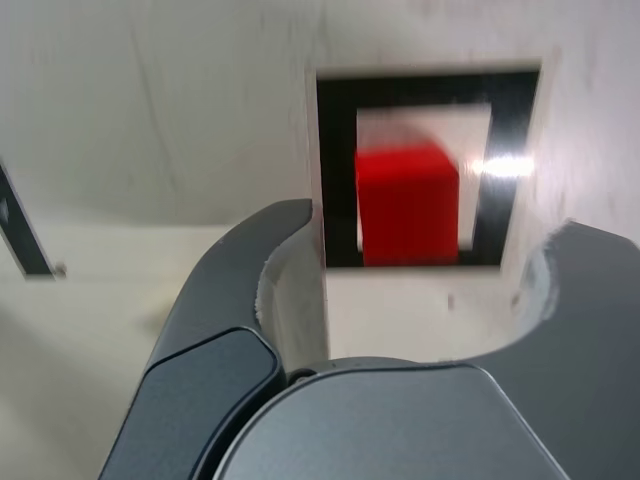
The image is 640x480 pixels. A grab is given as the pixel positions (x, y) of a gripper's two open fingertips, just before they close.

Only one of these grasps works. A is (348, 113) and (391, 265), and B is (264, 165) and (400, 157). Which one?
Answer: A

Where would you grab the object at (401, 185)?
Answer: [[335, 199], [469, 186]]

